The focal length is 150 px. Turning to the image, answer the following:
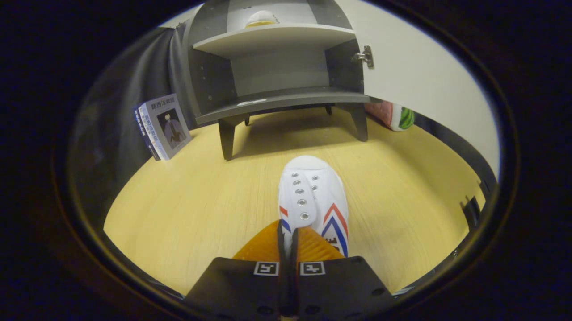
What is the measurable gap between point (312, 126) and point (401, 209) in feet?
1.186

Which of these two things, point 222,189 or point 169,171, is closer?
point 222,189

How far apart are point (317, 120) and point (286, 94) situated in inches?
8.07

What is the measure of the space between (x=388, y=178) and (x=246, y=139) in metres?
0.374

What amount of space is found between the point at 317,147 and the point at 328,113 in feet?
0.950

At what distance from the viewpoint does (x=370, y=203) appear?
0.185 meters

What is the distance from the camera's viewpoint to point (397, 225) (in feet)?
0.469

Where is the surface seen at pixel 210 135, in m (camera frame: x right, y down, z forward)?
(-0.312, -0.137, 0.502)

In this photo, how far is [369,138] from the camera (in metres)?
0.344

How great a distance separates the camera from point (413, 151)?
0.277 metres

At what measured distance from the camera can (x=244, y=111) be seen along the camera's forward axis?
0.239 meters

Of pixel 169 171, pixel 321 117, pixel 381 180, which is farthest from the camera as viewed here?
pixel 321 117

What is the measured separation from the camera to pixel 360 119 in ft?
0.990

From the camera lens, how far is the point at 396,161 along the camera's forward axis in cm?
25.5

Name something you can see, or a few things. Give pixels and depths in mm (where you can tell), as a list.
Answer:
- grey shoe cabinet (277, 80): 460 mm
- pale wooden floor (187, 209): 205 mm
- white shoe (313, 203): 154 mm
- metal hinge (365, 56)

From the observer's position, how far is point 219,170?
29.6 centimetres

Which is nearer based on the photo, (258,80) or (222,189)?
(222,189)

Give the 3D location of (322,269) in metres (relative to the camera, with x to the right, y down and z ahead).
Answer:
(0.018, 0.068, 0.061)
